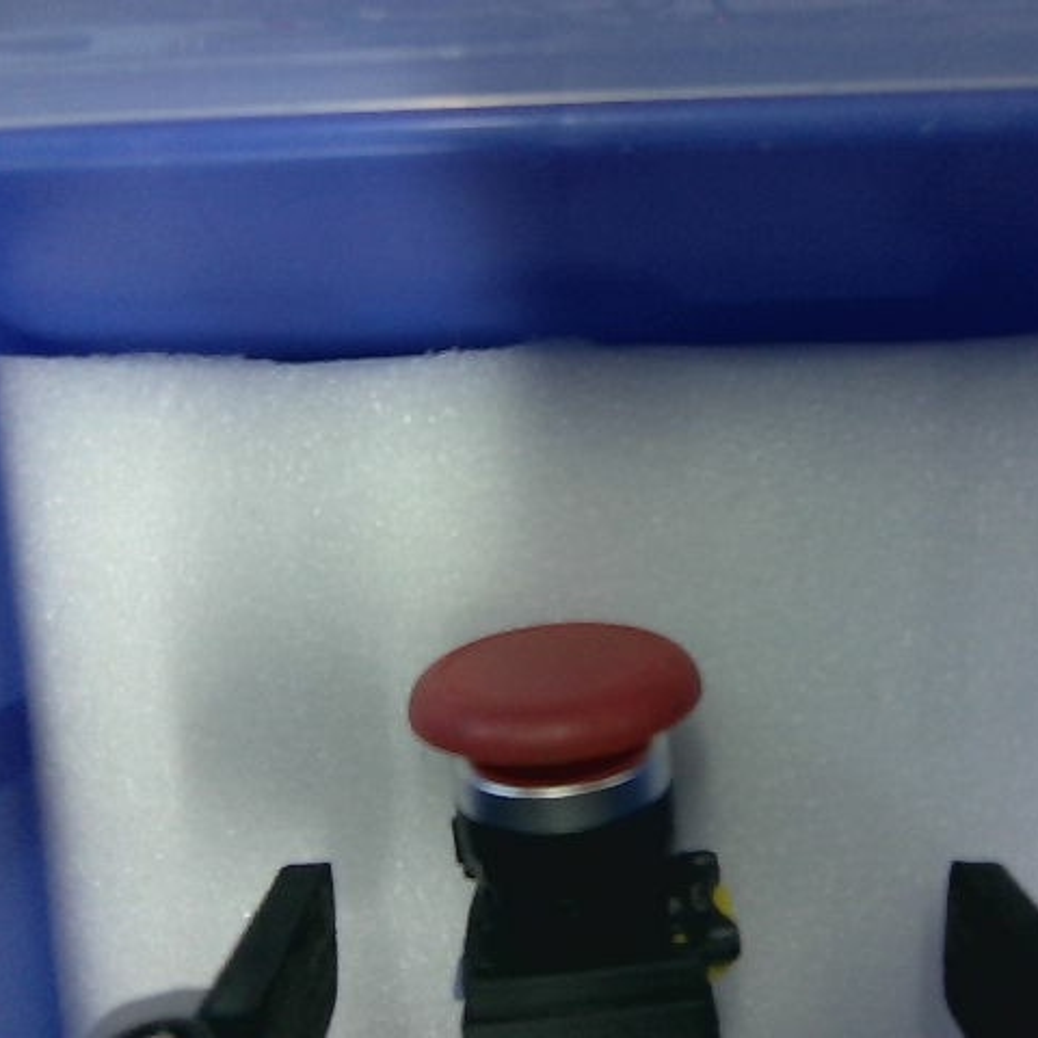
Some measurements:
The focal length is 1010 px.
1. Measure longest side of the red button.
About 38mm.
